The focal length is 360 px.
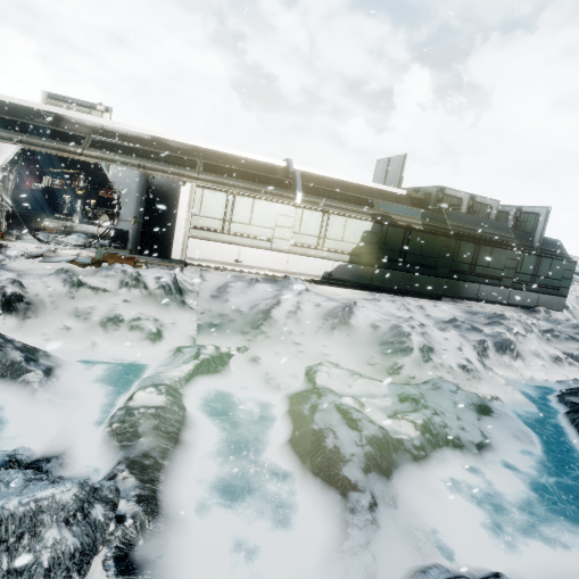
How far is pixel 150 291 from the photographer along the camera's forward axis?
31.0 ft

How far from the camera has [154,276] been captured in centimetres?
981

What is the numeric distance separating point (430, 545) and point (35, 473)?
438cm

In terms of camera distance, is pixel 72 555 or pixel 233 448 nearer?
pixel 72 555

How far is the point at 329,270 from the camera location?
46.4 ft

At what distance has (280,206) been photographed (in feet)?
43.0

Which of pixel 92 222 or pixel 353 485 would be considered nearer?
pixel 353 485

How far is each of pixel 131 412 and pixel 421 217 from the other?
13.7m

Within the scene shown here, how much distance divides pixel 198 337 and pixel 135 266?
3606mm

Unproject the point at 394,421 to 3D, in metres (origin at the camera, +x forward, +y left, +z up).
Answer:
(6.41, -1.83, -2.27)

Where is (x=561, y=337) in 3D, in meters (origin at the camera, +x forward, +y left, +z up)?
(13.50, -10.31, -1.78)

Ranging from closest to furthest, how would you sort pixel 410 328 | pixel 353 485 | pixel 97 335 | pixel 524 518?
pixel 353 485 → pixel 524 518 → pixel 97 335 → pixel 410 328

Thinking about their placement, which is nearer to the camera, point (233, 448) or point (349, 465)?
point (349, 465)

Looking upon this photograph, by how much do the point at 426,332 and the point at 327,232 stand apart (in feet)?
18.0

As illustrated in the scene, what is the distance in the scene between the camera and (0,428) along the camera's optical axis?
533cm

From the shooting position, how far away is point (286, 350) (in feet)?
28.6

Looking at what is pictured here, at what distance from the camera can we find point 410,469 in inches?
217

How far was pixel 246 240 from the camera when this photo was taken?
13.1m

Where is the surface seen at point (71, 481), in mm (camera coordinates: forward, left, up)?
(3751, 2111, -1853)

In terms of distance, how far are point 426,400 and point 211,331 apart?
5140 mm

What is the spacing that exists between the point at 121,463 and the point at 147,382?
6.68 ft

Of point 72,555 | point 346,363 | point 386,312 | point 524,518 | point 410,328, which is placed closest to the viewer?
point 72,555

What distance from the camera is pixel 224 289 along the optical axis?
1111 centimetres
